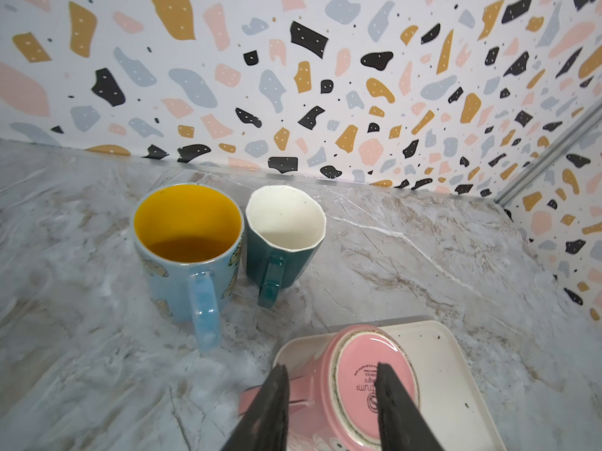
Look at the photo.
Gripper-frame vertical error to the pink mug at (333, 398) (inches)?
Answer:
Down: 3.1 inches
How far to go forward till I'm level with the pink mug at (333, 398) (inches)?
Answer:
About 1.8 inches
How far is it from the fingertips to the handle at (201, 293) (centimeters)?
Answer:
About 14.7 centimeters
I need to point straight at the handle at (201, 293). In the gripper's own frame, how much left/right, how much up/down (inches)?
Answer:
Left: 4.0 inches, down: 1.5 inches
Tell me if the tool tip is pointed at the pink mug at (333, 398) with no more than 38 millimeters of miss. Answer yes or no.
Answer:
No
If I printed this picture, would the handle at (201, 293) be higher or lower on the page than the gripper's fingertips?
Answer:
Higher
